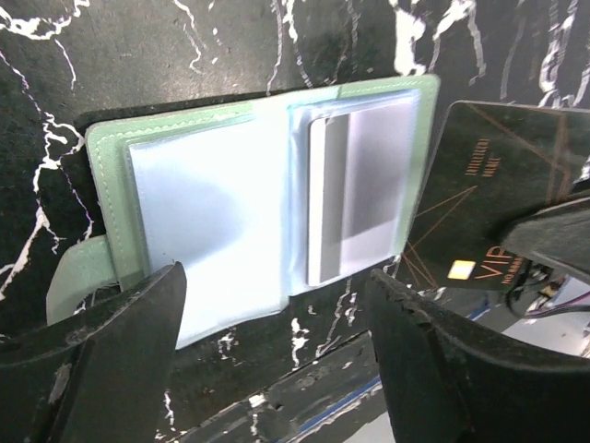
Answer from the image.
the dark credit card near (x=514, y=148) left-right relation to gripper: Right.
